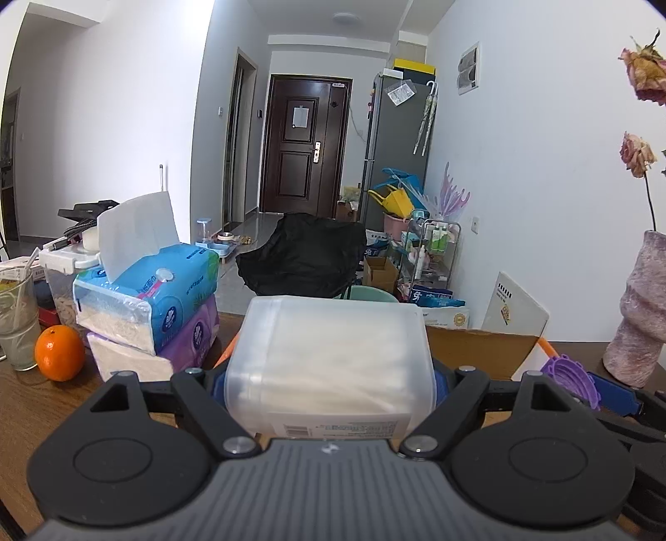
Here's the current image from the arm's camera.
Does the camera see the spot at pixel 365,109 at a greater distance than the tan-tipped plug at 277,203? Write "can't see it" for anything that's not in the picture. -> can't see it
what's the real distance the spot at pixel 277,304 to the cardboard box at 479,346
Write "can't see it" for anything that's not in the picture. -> 0.27 metres
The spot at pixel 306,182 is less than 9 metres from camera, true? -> yep
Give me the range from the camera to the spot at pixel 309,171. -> 4.31 metres
